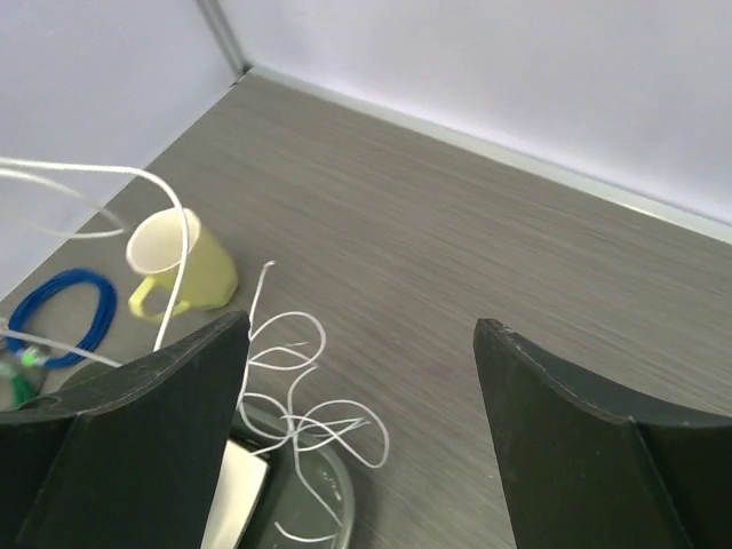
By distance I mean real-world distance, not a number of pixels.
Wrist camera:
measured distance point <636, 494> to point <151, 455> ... 83 millimeters
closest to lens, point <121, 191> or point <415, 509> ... point <415, 509>
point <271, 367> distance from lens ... 484 millimeters
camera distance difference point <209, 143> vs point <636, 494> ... 644 millimeters
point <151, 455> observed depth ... 85 millimeters
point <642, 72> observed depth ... 404 millimeters
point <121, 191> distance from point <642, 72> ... 701 millimeters
